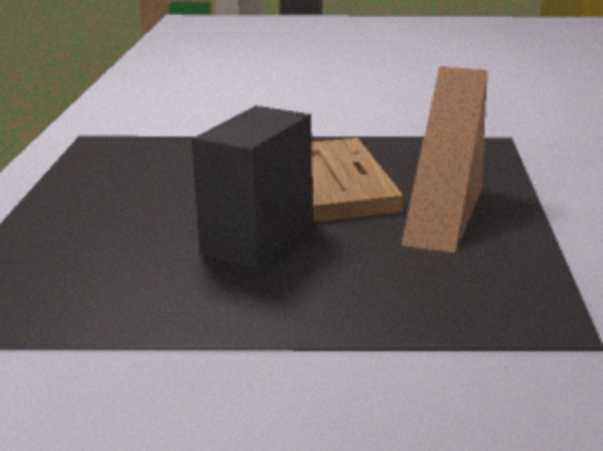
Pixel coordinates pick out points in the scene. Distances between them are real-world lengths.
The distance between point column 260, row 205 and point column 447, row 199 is 145 mm.
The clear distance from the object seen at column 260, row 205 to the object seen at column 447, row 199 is 74 mm.
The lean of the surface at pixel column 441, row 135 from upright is 49 deg.
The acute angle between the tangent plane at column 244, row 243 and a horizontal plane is 90 deg.
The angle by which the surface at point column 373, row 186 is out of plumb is 90 deg.
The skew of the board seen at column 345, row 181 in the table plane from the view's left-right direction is 78 deg.
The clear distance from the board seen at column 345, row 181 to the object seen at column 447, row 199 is 13 mm.
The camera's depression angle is 26 deg.
